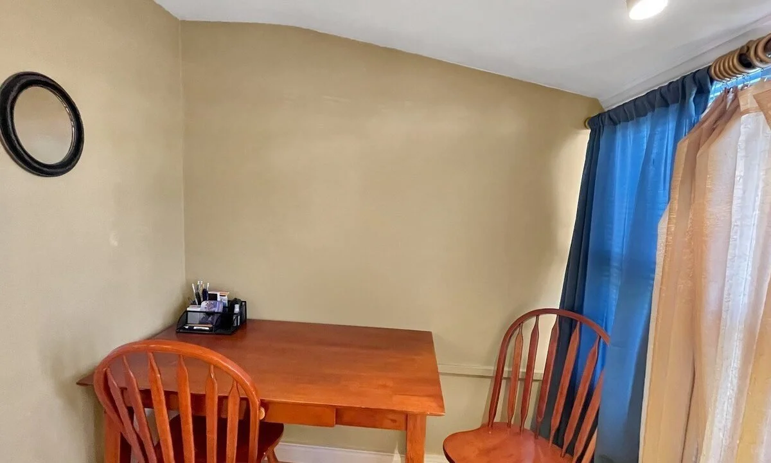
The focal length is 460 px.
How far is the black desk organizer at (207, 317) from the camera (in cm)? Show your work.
Edge pixels: (179, 318), (246, 318)
True size ≈ 30.6 cm
Apparent size = 246 − 179 = 67 px
Depth = focal length × true size ÷ apparent size = 460 × 30.6 ÷ 67 = 210.1 cm
